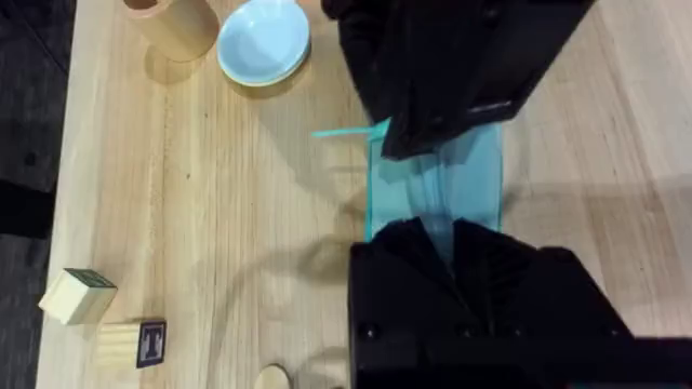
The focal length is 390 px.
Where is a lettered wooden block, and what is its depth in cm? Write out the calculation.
Position in the image: (80, 293)
Endpoints: (54, 282), (103, 313)
Apparent size = √((103 − 54)² + (313 − 282)²) = 58 px
Actual size ≈ 4.0 cm
Depth = focal length × actual size / apparent size = 390 × 4.0 / 58 = 26.9 cm
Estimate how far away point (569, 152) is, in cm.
27.0
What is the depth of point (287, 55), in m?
0.32
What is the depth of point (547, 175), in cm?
26.8
